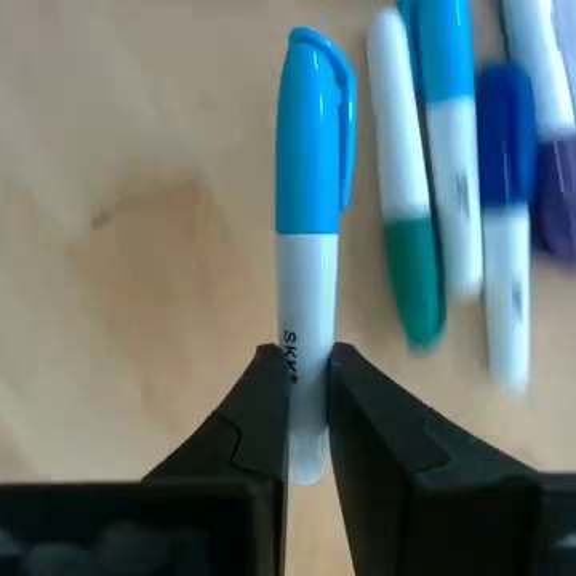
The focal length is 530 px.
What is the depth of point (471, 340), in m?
0.15
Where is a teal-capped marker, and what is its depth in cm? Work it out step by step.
Position in the image: (416, 280)
Edge pixels: (380, 182), (426, 175)
Size in pixels = √((426 - 380)² + (182 - 175)²) = 47 px
Actual size ≈ 1.2 cm
Distance from the camera = focal length × actual size / size in pixels = 530 × 1.2 / 47 = 13.5 cm
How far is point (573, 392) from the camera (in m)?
0.16
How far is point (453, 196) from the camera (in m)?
0.14
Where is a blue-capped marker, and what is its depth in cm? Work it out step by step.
Position in the image: (317, 114)
Edge pixels: (308, 484), (318, 34)
Size in pixels = √((318 - 308)² + (484 - 34)²) = 450 px
Actual size ≈ 8.6 cm
Distance from the camera = focal length × actual size / size in pixels = 530 × 8.6 / 450 = 10.1 cm
